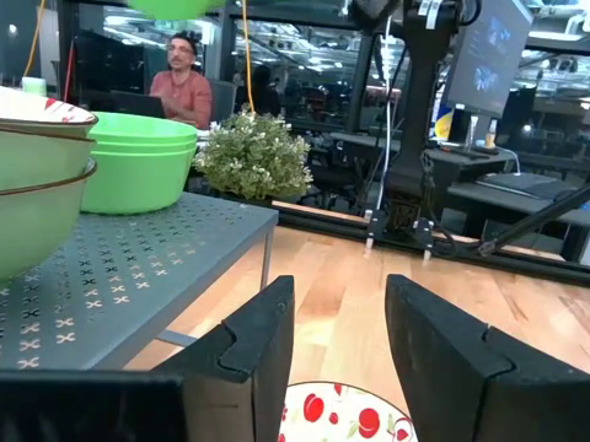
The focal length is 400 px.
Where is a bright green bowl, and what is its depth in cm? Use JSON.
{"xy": [137, 186], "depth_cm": 28.5}
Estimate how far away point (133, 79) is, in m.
3.422
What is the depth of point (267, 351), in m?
0.069
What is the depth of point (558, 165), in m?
2.524
